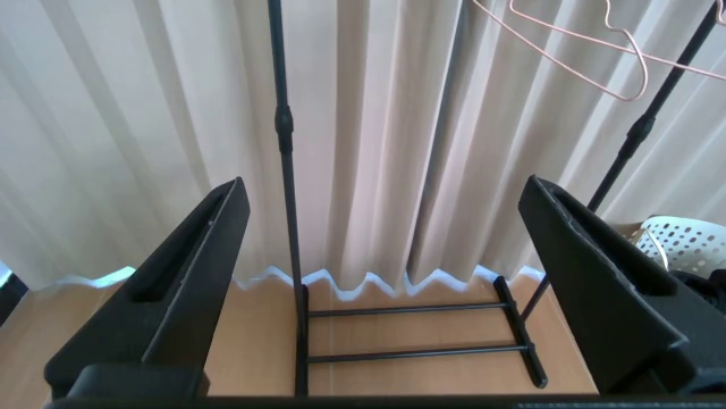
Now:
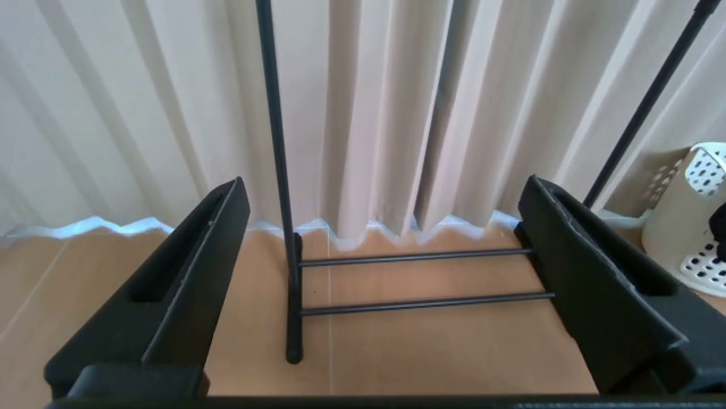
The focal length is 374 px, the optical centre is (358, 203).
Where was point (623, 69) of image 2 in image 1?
[583, 163]
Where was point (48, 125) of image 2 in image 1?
[99, 203]
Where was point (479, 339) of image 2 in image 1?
[457, 387]
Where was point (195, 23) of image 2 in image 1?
[227, 136]
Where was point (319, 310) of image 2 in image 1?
[322, 358]
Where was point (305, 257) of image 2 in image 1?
[311, 308]
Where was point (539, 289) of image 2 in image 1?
[511, 341]
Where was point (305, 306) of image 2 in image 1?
[311, 354]
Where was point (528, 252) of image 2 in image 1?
[504, 306]
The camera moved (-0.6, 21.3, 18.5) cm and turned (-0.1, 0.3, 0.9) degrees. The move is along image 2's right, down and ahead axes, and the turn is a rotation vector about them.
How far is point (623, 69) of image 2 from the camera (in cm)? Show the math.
Same point in image 1: (583, 163)
Lens distortion: small
Corrected for the turn = (583, 163) rotated by (0.1, -0.3, -0.9) degrees = (580, 159)
Parallax in y = 159 - 69 = 90 px
Pixels from centre = 159 - 203 = -44 px
Depth = (focal length * move down - pixels from centre * move ahead) / parallax = (374 * 21.3 - (-44) * 18.5) / 90 = (7966.2 - (-814)) / 90 = 8780.2 / 90 = 97.6 cm
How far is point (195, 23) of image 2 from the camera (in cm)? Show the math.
Same point in image 1: (227, 136)
Lens distortion: small
Corrected for the turn = (227, 136) rotated by (0.1, -0.3, -0.9) degrees = (224, 137)
Parallax in y = 137 - 23 = 114 px
Pixels from centre = 137 - 203 = -66 px
Depth = (focal length * move down - pixels from centre * move ahead) / parallax = (374 * 21.3 - (-66) * 18.5) / 114 = (7966.2 - (-1221)) / 114 = 9187.2 / 114 = 80.6 cm
